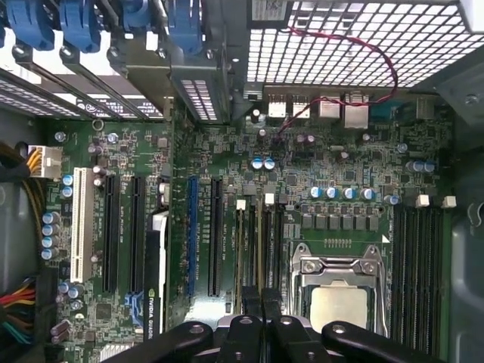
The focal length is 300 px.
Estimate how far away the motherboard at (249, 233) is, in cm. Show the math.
Actual size ≈ 31.4 cm
Edges: (46, 238), (449, 230)
Apparent size = √((449 - 46)² + (238 - 230)²) = 403 px
Depth = focal length · actual size / apparent size = 300 · 31.4 / 403 = 23.4 cm
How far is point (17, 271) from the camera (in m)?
0.213
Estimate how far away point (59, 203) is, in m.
0.234
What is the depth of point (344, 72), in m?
0.179
